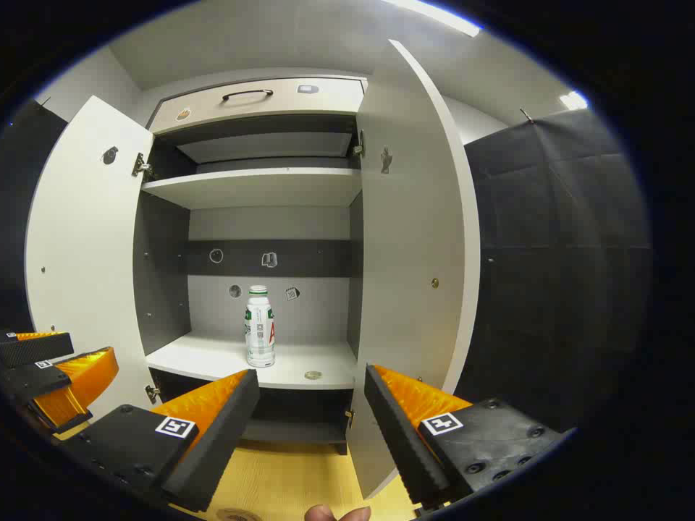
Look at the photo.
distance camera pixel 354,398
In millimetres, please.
398 millimetres.
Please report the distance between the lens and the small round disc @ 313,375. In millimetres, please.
443 millimetres.
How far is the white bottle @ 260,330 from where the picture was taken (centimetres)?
45.1 centimetres.
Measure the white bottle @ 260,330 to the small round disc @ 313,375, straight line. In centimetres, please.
16.2 centimetres.
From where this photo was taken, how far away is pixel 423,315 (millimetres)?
195 millimetres.
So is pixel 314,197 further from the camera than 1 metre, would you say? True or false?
False.
